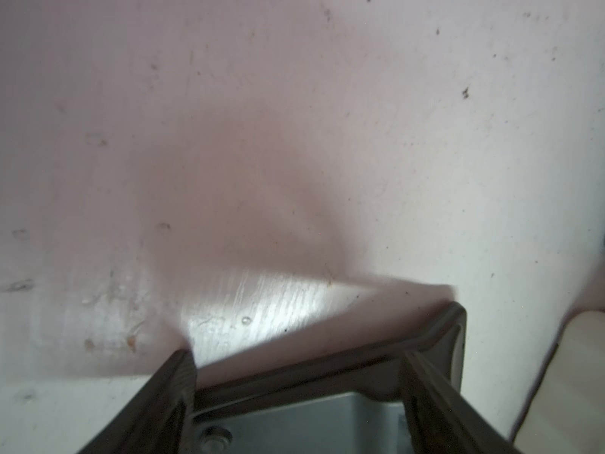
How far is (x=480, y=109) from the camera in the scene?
0.339ft

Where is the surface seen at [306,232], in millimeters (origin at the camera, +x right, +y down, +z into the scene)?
(2, 2, 100)

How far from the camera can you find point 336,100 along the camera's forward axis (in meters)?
0.09

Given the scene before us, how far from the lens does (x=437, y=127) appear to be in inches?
3.97

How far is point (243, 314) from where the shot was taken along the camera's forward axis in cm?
10.2

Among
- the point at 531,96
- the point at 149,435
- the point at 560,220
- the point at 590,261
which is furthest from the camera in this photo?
the point at 590,261

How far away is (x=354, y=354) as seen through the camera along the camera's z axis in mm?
116

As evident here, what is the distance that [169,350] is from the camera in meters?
0.10

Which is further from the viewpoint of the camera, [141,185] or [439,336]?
[439,336]

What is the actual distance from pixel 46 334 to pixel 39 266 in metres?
0.02

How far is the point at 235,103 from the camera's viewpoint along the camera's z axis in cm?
8.0

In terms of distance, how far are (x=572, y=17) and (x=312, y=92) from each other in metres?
0.12

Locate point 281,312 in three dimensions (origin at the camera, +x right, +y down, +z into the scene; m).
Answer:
(-0.009, 0.034, 0.108)

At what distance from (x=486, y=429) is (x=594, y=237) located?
17.3cm

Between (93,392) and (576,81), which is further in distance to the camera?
(576,81)

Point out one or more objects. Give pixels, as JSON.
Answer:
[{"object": "black calculator", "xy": [299, 416]}]

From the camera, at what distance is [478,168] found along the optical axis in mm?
111

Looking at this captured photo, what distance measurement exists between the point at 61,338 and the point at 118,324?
0.02 metres
